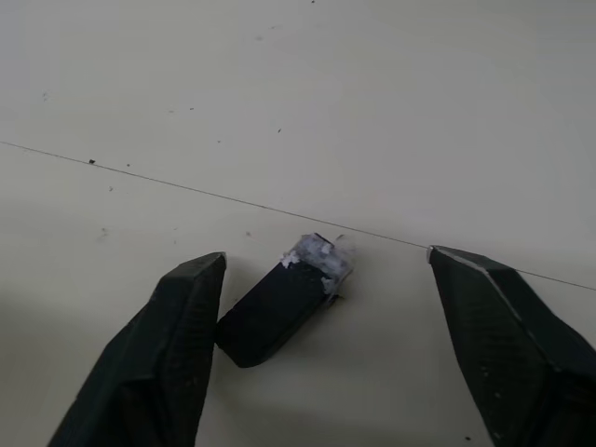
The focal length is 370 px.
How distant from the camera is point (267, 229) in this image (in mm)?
121

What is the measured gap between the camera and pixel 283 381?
97mm

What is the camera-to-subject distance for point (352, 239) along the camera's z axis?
11.8cm

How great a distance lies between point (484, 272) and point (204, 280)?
59 millimetres

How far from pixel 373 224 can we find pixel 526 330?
6.2 centimetres

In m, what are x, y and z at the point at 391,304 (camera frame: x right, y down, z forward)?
(0.028, 0.023, 0.105)

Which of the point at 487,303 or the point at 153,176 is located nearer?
the point at 487,303

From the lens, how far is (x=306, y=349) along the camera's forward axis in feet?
0.330

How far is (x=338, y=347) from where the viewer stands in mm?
100

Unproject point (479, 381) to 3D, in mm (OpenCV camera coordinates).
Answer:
(37, 32, 74)

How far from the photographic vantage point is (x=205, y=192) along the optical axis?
0.423ft

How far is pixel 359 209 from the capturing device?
0.407 ft

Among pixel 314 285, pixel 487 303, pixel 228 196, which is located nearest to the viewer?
pixel 487 303

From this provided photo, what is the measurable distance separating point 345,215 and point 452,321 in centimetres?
4.9

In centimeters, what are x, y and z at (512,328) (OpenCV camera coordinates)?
(3.9, 1.9, 6.5)

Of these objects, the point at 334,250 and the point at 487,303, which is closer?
the point at 487,303

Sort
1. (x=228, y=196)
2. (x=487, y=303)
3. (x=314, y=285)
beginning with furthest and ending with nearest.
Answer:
(x=228, y=196), (x=314, y=285), (x=487, y=303)

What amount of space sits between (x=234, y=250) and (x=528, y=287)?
7.9 centimetres

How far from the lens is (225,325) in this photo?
0.301 feet

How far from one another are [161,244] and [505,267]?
0.097 metres

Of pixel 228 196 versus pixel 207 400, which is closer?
pixel 207 400

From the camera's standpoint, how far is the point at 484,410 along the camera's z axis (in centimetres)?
7.2

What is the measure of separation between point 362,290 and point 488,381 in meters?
0.043
